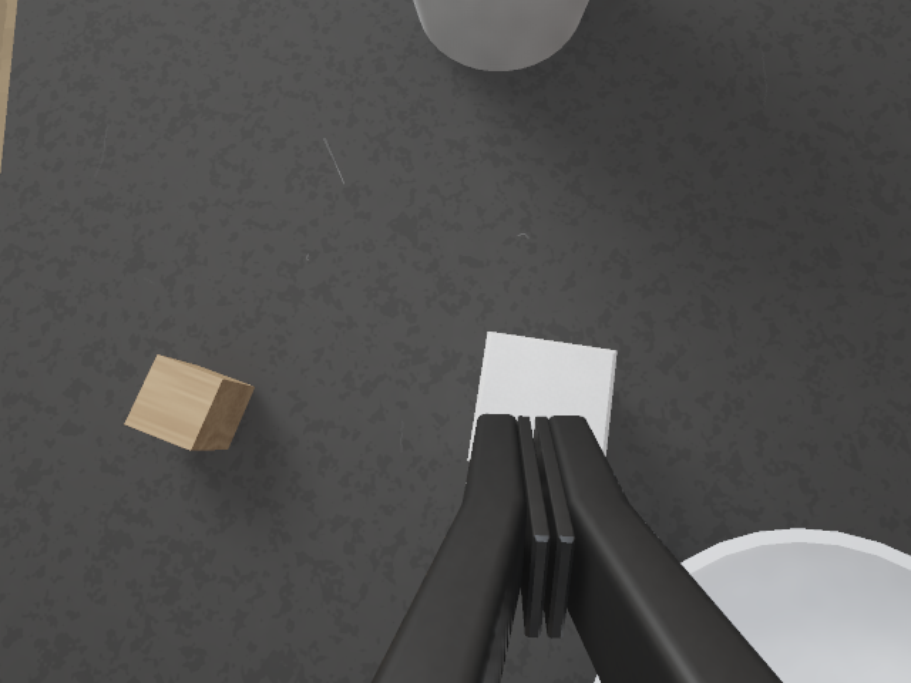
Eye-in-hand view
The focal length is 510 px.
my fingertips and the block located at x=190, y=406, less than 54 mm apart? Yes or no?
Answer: No.
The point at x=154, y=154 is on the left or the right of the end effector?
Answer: Left.
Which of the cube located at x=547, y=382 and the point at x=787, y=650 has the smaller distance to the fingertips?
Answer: The cube located at x=547, y=382.
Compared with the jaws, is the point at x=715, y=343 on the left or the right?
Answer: Right.
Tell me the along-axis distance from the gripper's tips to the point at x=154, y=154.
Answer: Roughly 110 mm.
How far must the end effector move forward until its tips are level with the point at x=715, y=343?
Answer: Roughly 71 mm.
